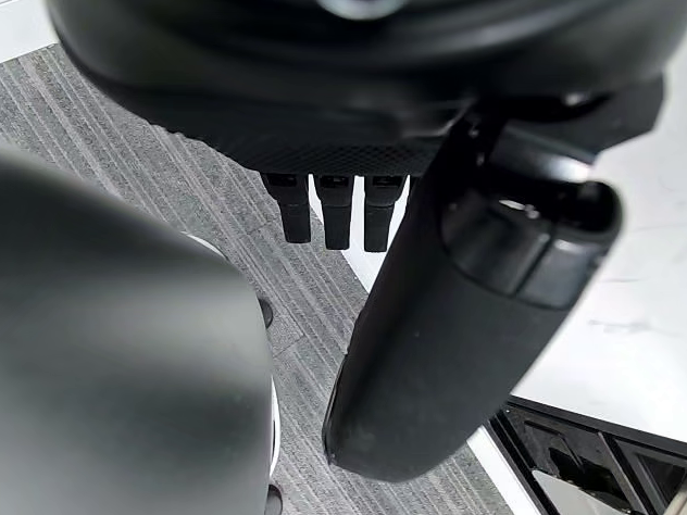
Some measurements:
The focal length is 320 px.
Which sits in front relative to the camera, the surface at 390,438 or the surface at 84,330? Answer: the surface at 390,438
Which sits in front relative to the camera, the surface at 398,446 or the surface at 160,461? Answer: the surface at 398,446
Which sits in front relative to the camera, the surface at 639,251 or the surface at 150,290? Answer: the surface at 150,290
